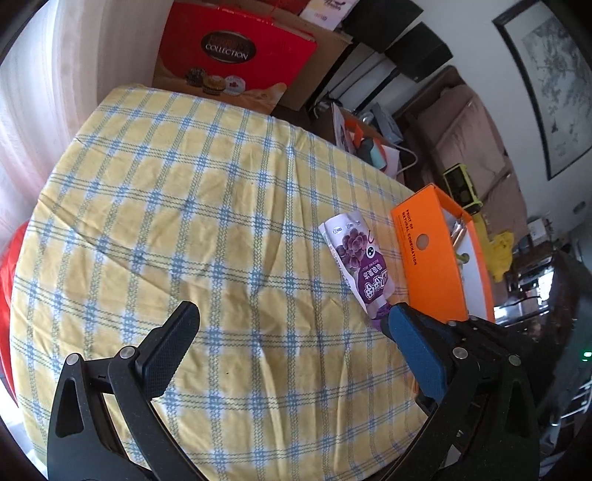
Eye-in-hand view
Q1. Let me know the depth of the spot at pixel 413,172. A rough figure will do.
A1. about 71 cm

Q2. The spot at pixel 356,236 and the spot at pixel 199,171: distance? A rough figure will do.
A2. about 15 cm

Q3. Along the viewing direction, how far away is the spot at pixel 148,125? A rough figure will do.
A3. about 16 cm

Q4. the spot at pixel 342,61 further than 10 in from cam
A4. yes

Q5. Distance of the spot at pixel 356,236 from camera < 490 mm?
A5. yes

